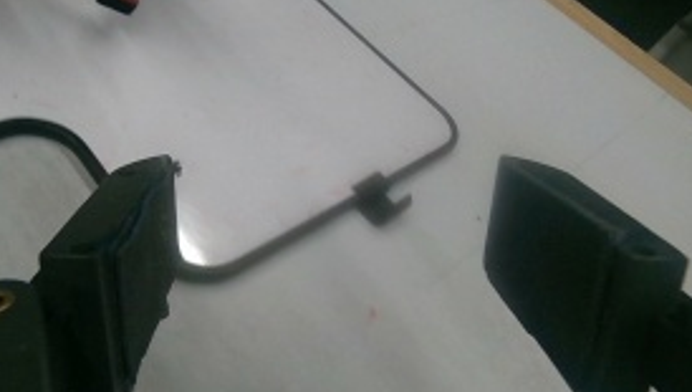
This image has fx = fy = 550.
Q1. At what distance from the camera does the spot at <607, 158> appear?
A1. 30.9 centimeters

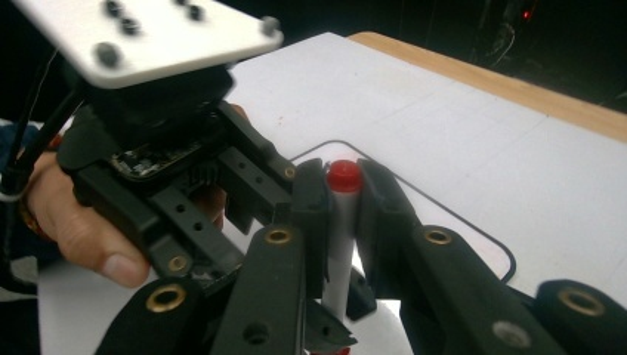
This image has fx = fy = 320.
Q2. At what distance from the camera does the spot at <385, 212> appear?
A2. 7.4 centimeters

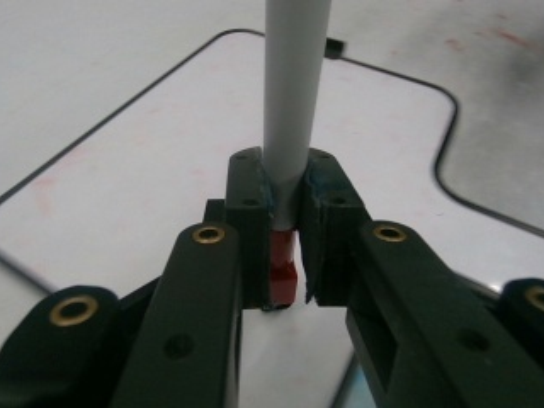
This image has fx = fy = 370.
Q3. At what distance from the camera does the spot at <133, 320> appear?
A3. 6.8 centimeters

